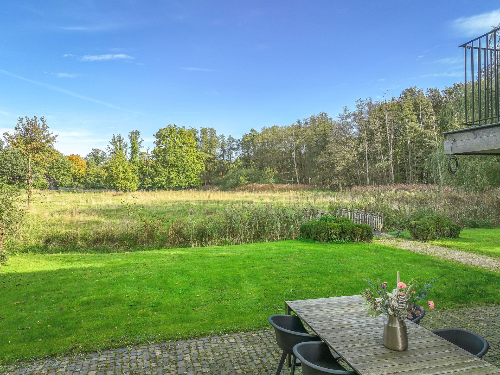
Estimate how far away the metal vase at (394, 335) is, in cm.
186.1
